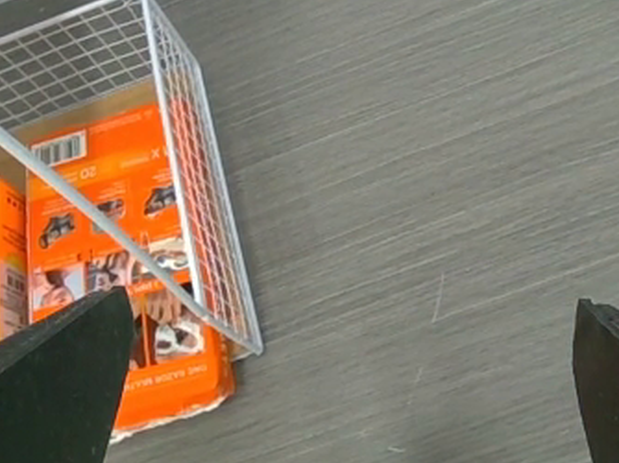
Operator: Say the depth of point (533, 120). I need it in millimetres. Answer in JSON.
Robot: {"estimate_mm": 443}
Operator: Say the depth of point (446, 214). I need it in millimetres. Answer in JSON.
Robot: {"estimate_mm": 436}
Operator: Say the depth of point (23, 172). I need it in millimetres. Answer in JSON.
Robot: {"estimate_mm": 504}
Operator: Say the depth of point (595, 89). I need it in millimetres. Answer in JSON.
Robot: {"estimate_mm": 439}
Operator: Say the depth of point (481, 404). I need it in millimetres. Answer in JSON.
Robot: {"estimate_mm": 395}
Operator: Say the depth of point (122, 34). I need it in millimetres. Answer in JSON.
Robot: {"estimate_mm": 537}
